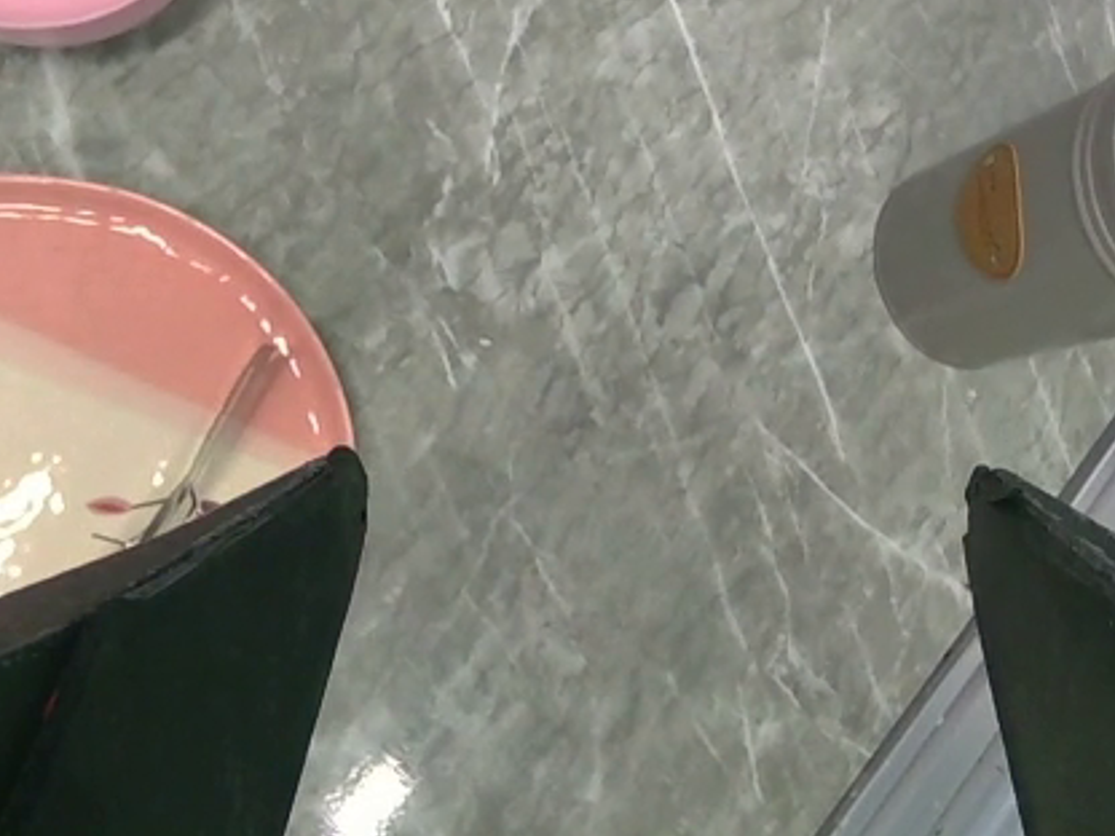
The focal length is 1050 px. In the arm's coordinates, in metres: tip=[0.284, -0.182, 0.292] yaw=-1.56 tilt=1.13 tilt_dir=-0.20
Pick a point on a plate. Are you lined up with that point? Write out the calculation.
Plate: at (54, 333)
Going straight down, the gripper lands at: (387, 539)
Error right in the image ≈ -0.117 m
Error up in the image ≈ 0.065 m
Image right, in the arm's axes = (cos(yaw), sin(yaw)) = (cos(-1.56), sin(-1.56)) = (0.011, -1.000)
Image up, in the arm's axes = (-sin(yaw), cos(yaw)) = (1.000, 0.011)
Move = error right · image right + error up · image up = -0.117 · (0.011, -1.000) + 0.065 · (1.000, 0.011) = (0.064, 0.118) m
Target = tip + move = (0.284, -0.182) + (0.064, 0.118) = (0.348, -0.064) m
Length of the move = √(0.064² + 0.118²) = 0.134 m
Lined up (within 0.02 m)? 0.134 ≥ 0.02, so no
